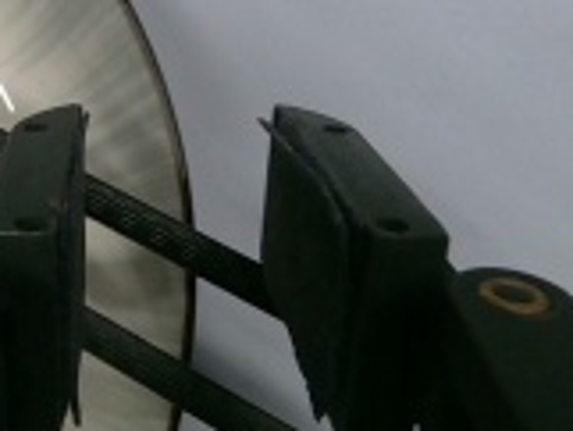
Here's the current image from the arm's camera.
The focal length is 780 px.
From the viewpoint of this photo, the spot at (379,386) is 8.3 centimeters away.
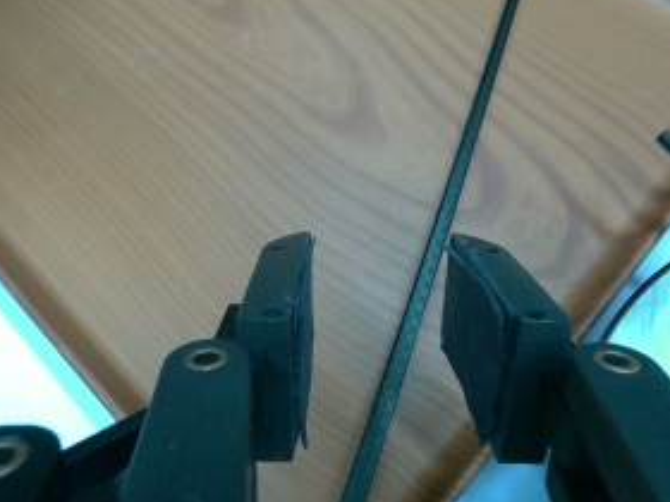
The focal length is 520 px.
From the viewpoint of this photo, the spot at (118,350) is 14.9 centimeters away.
